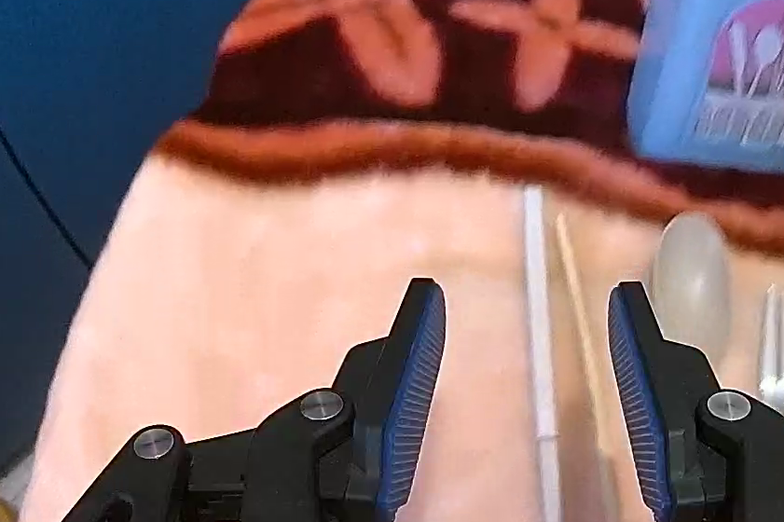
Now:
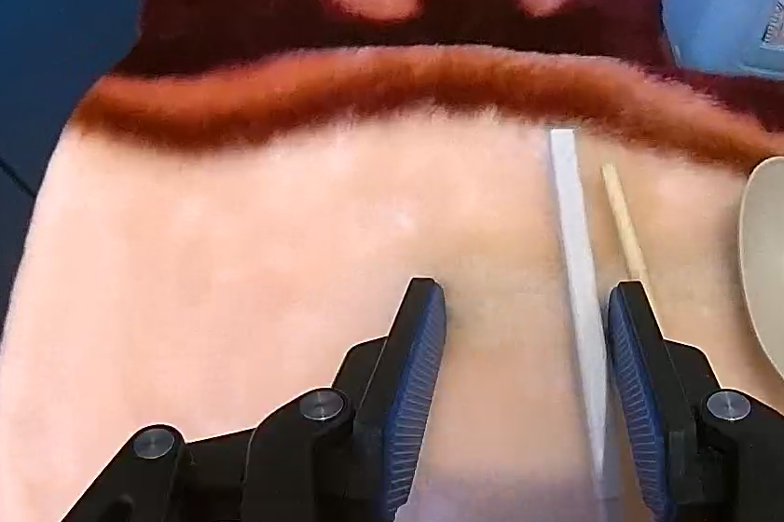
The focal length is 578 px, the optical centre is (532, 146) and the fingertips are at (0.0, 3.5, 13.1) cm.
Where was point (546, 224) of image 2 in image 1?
[517, 256]
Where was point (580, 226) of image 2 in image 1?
[540, 259]
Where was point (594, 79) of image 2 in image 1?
[562, 156]
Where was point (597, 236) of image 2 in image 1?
[551, 266]
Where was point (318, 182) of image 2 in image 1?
[355, 214]
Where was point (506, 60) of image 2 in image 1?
[498, 138]
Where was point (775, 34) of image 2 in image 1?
[704, 127]
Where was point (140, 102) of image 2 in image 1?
[217, 143]
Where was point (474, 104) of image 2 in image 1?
[472, 168]
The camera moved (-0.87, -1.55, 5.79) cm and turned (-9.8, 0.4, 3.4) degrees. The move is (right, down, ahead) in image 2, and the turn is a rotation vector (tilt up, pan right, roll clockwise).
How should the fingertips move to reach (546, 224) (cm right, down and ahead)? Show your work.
Same point in image 1: (517, 256)
Lens distortion: small
Without the rotation = (517, 256) rotated by (9.8, -0.4, -3.4) degrees = (517, 157)
Shift in y = 157 - 224 = -67 px
Pixels from centre = 157 - 146 = 11 px
Depth = (focal length · move down - pixels from centre · move ahead) / shift = (578 · (-1.55) - 11 · 5.79) / (-67) = (-895.9 - 63.69) / (-67) = -959.59 / (-67) = 14.3 cm
Right of the camera = (x - centre x) · depth / focal length = (546 - 532) · 14.3 / 578 = 0.3 cm
Down from the camera = (y - centre y) · depth / focal length = (224 - 146) · 14.3 / 578 = 1.9 cm
From the fingertips = (right, down, depth) - fingertips = (0.3, 1.9, 14.3) - (0.0, 3.5, 13.1) = (0.3, -1.6, 1.2) cm
If I closed now, would that point be between the fingertips? no
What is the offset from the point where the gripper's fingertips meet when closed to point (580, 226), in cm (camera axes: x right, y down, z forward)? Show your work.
Same point in image 1: (540, 259)
Lens distortion: small
Without the rotation = (540, 259) rotated by (9.8, -0.4, -3.4) degrees = (540, 158)
Shift in y = 158 - 226 = -68 px
Pixels from centre = 158 - 146 = 12 px
Depth = (focal length · move down - pixels from centre · move ahead) / shift = (578 · (-1.55) - 12 · 5.79) / (-68) = (-895.9 - 69.48) / (-68) = -965.38 / (-68) = 14.2 cm
Right of the camera = (x - centre x) · depth / focal length = (580 - 532) · 14.2 / 578 = 1.2 cm
Down from the camera = (y - centre y) · depth / focal length = (226 - 146) · 14.2 / 578 = 2.0 cm
From the fingertips = (right, down, depth) - fingertips = (1.2, 2.0, 14.2) - (0.0, 3.5, 13.1) = (1.2, -1.5, 1.1) cm
If I closed now, would that point be between the fingertips? maybe
